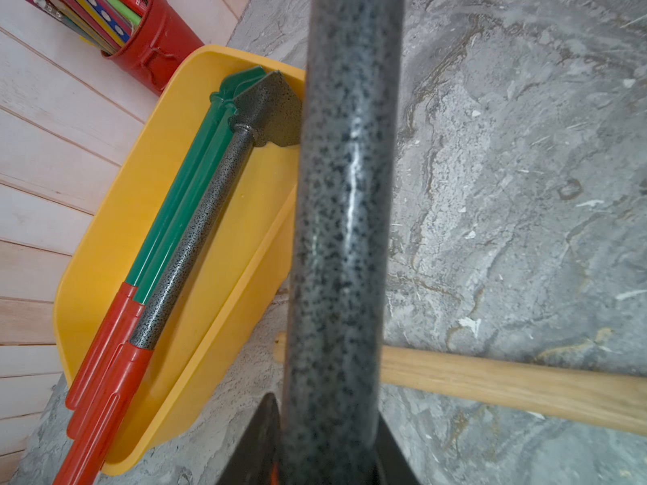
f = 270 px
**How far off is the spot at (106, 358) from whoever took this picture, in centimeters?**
It's about 23.0 centimeters away.

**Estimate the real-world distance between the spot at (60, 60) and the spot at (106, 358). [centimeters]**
Straight line: 32.4 centimeters.

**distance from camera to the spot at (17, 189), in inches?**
Roughly 12.5 inches from the viewpoint.

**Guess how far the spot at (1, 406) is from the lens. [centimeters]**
Approximately 37.6 centimeters.

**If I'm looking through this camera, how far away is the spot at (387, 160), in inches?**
I'd say 2.7 inches.

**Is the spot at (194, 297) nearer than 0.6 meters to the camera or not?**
Yes.

